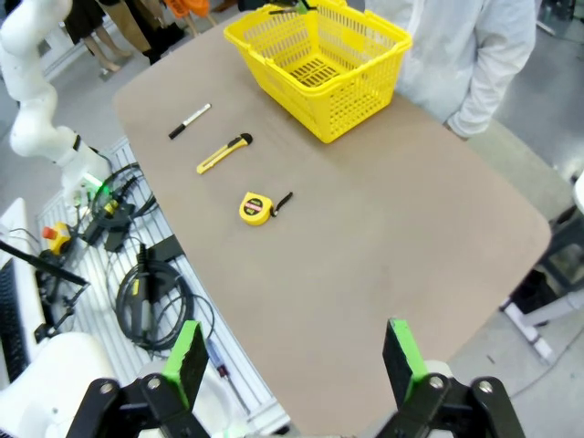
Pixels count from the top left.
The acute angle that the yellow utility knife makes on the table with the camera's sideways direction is 33 deg.
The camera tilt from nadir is 29 deg.
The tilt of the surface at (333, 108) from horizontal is 81 deg.
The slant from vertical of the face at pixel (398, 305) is 90 deg.
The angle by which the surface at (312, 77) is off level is 0 deg.
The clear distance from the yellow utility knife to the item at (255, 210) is 0.131 metres.
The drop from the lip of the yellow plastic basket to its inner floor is 0.183 metres.
